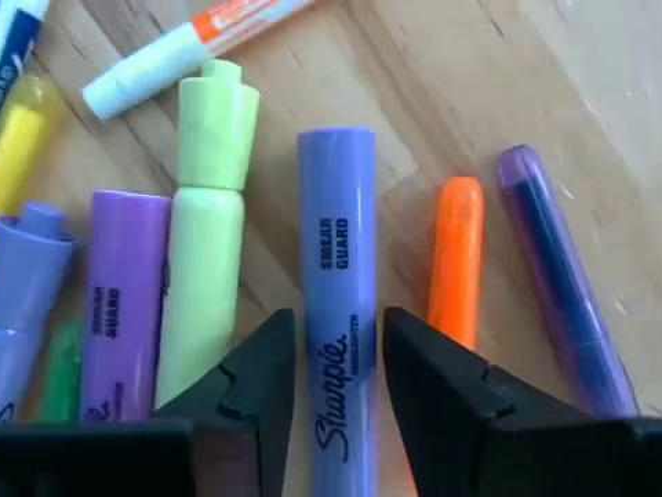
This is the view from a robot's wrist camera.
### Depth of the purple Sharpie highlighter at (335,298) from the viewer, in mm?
Estimated at 97 mm.

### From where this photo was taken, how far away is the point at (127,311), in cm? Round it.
I'd estimate 10 cm.

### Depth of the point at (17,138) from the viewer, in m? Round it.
0.10 m, roughly.

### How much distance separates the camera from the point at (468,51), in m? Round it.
0.11 m or so.

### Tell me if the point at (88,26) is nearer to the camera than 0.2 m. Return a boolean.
True

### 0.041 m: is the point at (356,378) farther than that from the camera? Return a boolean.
True

